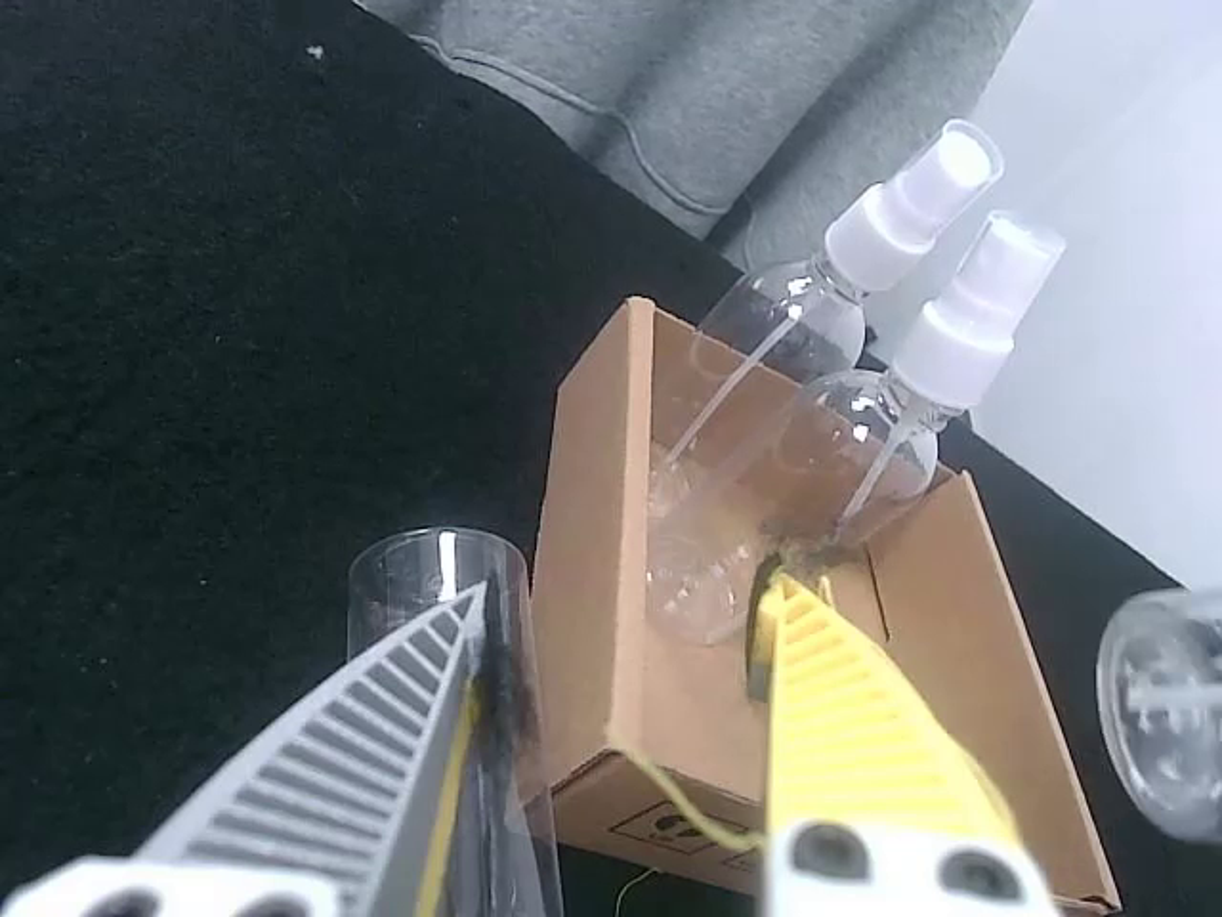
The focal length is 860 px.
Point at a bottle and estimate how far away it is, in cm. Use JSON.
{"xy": [842, 459], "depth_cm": 22.3}
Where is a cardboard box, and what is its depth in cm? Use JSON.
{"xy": [927, 593], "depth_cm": 31.7}
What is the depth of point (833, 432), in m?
0.222
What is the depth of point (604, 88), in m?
0.555
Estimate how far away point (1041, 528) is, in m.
0.456
